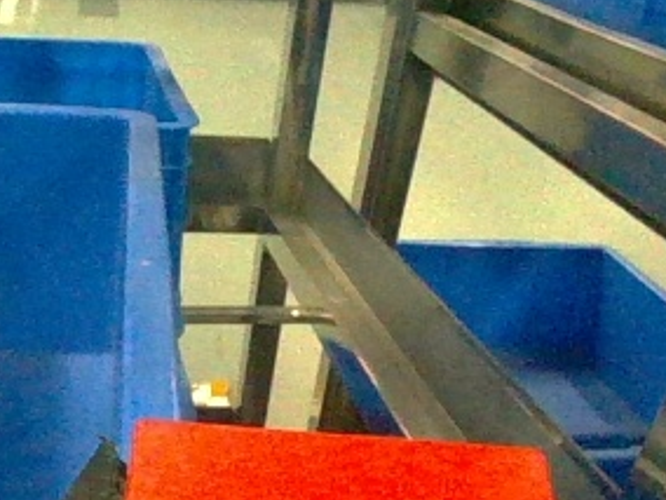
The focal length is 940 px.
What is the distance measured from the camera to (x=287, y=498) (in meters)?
0.08

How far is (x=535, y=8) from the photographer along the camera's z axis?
0.83 metres

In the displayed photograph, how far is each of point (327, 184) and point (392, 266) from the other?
0.687ft

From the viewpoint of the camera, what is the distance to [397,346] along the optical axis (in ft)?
2.49

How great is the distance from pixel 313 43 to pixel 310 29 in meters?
0.02

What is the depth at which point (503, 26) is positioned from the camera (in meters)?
0.90

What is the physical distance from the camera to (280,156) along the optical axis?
3.437 ft

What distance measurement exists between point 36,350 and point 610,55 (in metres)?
0.45

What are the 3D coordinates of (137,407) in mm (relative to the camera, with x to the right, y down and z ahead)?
(-56, 45, 265)

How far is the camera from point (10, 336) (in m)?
0.60

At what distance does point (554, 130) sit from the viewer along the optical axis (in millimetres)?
695

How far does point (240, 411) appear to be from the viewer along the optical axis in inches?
49.28

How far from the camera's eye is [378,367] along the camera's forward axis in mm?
734

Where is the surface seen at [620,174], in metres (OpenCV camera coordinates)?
(0.177, -0.046, 0.613)

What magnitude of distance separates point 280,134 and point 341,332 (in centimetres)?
30.8

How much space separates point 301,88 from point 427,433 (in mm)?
483

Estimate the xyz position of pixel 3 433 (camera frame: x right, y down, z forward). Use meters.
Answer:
(-0.193, 0.108, 0.531)
